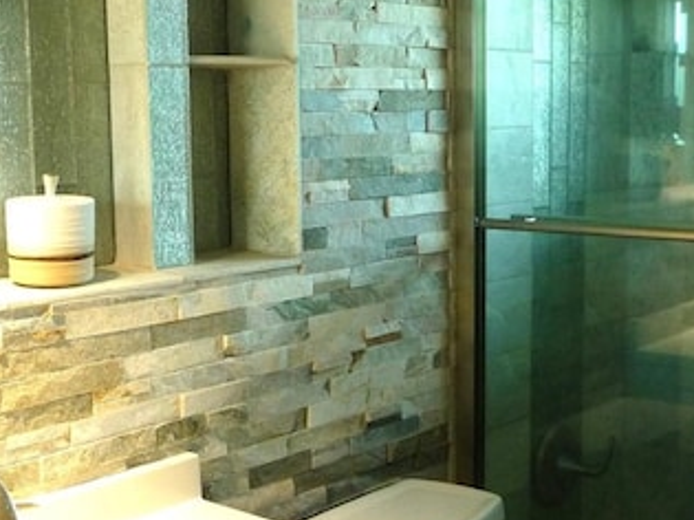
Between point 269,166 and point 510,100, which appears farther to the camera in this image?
point 510,100

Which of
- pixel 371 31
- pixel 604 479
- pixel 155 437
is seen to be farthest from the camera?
pixel 604 479

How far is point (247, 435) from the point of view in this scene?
6.91 feet

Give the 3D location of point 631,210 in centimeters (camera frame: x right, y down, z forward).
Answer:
(61, -11, 264)

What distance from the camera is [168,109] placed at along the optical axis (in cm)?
192

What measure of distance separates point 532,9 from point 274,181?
816 millimetres

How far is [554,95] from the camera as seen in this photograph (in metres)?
2.70

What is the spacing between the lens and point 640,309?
106 inches

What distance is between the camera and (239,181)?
221 cm

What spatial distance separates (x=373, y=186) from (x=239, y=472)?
627 mm

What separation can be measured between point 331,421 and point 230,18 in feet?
2.56

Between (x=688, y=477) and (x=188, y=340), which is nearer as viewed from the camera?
(x=188, y=340)

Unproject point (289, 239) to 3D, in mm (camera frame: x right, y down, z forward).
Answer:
(-104, -38, 2158)

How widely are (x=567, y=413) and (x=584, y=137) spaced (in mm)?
624

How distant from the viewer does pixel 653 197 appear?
2645 millimetres

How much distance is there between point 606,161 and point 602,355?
44 cm

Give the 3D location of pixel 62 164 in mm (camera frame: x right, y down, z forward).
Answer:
(-456, -154, 1899)

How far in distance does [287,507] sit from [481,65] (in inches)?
39.6

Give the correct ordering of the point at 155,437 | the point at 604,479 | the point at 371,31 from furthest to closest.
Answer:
the point at 604,479 → the point at 371,31 → the point at 155,437

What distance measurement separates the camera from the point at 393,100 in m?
2.38

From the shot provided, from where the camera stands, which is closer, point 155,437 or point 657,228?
point 155,437

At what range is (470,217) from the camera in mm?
2578

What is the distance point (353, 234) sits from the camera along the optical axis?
2302 mm
